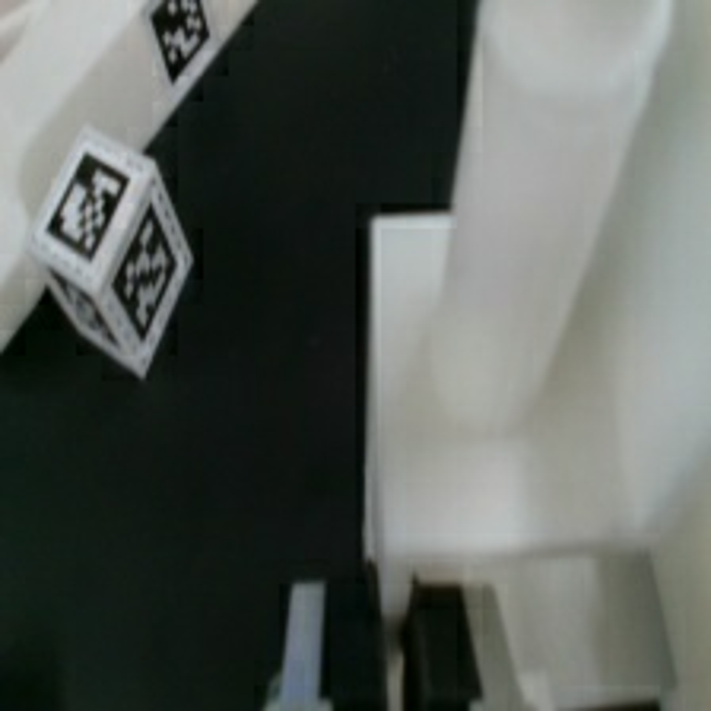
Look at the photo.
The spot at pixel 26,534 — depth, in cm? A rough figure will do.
16
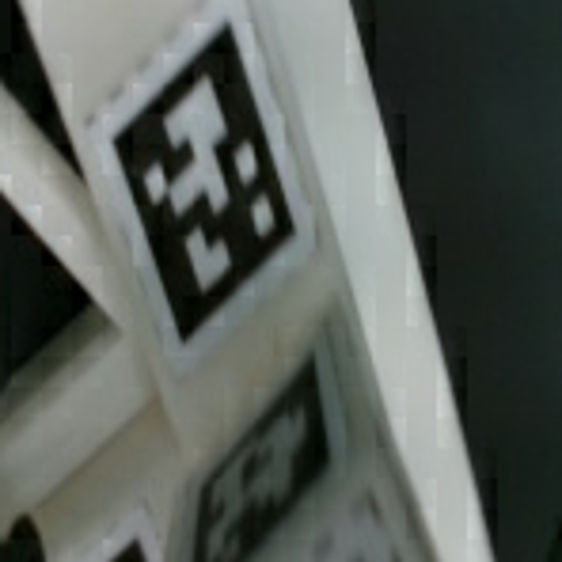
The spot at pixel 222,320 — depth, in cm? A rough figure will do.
9
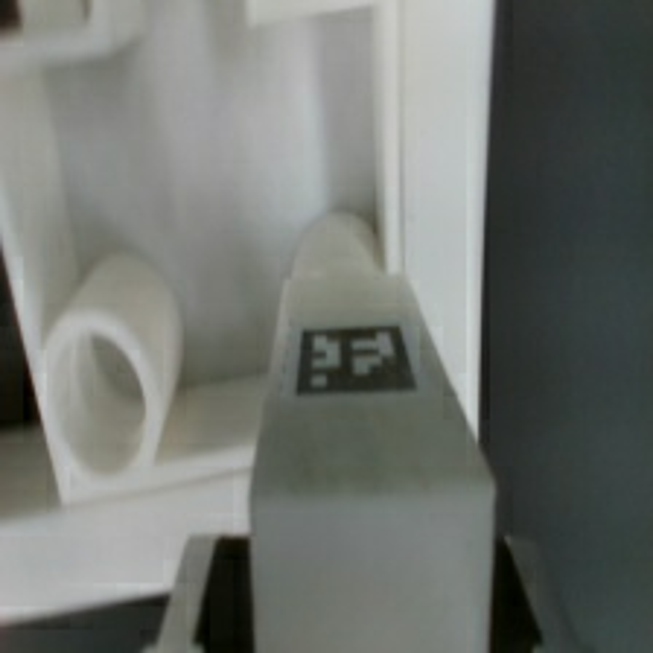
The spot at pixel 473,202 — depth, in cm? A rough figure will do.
12
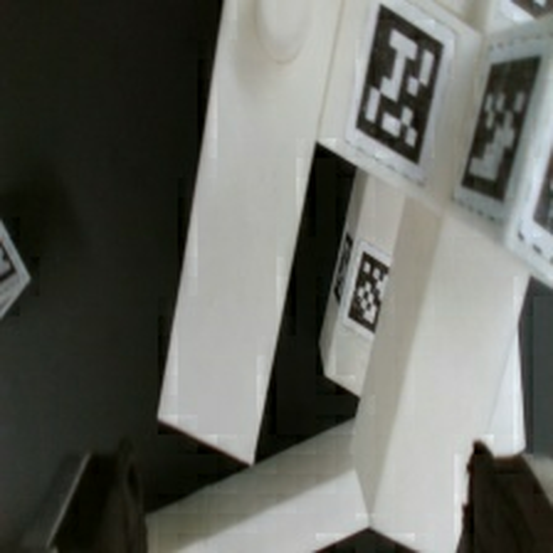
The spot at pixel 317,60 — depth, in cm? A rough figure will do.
11
